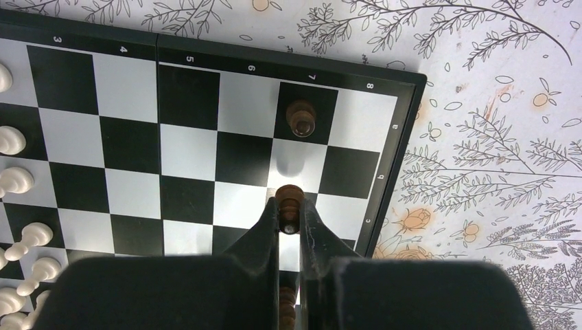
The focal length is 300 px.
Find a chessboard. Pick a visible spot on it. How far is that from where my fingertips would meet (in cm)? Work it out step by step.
Where the fingertips would meet: at (292, 205), depth ~ 14.9 cm
Chessboard: at (164, 149), depth ~ 16.9 cm
Forward = object depth - fingertip depth = 16.9 - 14.9 = 2.0 cm
Right of the fingertips ~ -7.3 cm
Down from the fingertips ~ -2.9 cm
Total distance = sqrt(forward**2 + right**2 + down**2) = sqrt(2.0**2 + (-7.3)**2 + (-2.9)**2) = 8.1 cm
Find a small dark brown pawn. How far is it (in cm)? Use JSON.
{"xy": [300, 109], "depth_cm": 15.0}
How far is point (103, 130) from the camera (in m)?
0.16
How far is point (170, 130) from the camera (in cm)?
16.5
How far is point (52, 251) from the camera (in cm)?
19.5
